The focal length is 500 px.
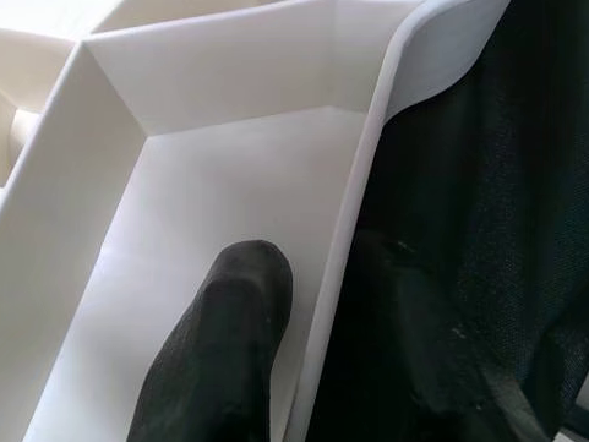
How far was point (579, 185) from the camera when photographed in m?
0.11

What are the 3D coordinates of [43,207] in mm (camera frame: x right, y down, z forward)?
(-51, -3, 98)

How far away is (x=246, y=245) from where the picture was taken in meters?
0.09

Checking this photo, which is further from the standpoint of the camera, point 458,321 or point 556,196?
point 556,196

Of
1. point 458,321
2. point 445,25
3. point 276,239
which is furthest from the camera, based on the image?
point 276,239

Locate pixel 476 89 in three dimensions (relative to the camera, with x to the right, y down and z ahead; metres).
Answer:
(0.043, -0.031, 0.120)

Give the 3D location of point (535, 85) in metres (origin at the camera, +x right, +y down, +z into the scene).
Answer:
(0.056, -0.031, 0.117)

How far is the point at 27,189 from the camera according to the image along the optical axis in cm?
9.3

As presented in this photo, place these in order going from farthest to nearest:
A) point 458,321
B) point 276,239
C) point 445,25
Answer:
point 276,239 → point 445,25 → point 458,321

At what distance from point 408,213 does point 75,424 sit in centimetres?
8.5

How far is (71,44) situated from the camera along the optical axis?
11.7 cm

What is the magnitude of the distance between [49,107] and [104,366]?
5.6 cm

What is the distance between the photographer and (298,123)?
0.12 m

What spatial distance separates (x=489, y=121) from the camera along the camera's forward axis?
11.6 cm

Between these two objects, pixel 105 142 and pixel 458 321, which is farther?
pixel 105 142

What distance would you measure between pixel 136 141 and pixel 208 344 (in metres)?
0.08

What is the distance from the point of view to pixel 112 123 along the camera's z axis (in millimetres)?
116

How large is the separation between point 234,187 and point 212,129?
1.9 centimetres

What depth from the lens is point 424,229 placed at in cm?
10.9

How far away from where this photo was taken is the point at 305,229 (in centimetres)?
11.1

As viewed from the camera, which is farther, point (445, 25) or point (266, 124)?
point (266, 124)
